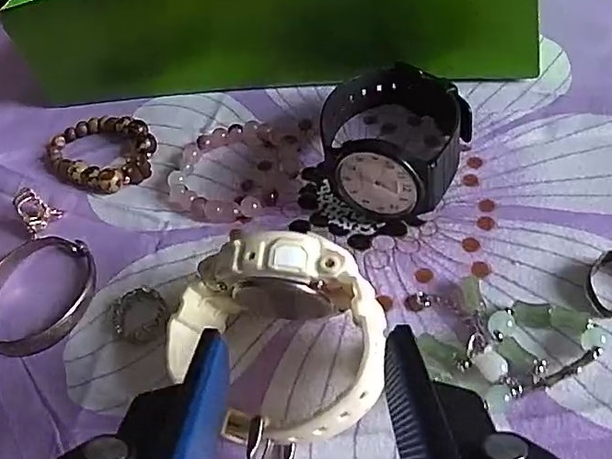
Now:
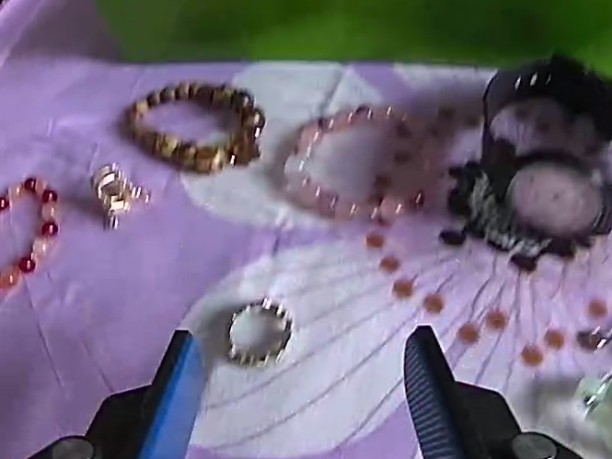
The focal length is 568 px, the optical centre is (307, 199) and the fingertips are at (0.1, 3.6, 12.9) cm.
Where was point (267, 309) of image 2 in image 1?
[147, 294]
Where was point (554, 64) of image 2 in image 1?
[395, 73]
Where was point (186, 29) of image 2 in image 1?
[99, 71]
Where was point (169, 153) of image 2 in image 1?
[78, 177]
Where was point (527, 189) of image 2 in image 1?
[353, 177]
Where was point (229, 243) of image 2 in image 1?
[122, 246]
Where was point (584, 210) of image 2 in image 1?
[407, 193]
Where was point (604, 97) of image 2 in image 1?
[436, 95]
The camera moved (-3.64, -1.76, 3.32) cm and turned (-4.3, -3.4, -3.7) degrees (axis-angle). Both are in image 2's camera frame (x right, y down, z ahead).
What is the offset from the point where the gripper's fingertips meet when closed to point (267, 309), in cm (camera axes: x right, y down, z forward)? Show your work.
Same point in image 1: (147, 294)
Lens distortion: too large to triangulate
Depth ~ 17.7 cm
Right of the camera = (x - centre x) * depth / focal length = (267 - 307) * 17.7 / 568 = -1.2 cm
Down from the camera = (y - centre y) * depth / focal length = (309 - 199) * 17.7 / 568 = 3.4 cm
From the fingertips = (right, down, depth) - fingertips = (-1.2, 3.4, 17.7) - (0.1, 3.6, 12.9) = (-1.3, -0.2, 4.8) cm
Would closing now pinch that exact spot? no
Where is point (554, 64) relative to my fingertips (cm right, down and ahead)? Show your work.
Same point in image 1: (395, 73)
Lens distortion: too large to triangulate
Depth ~ 18.7 cm
Right of the camera ~ 8.9 cm
Down from the camera ~ -4.9 cm
From the fingertips = (right, down, depth) - fingertips = (8.9, -4.9, 18.7) - (0.1, 3.6, 12.9) = (8.8, -8.5, 5.8) cm
Would closing now pinch that exact spot? no
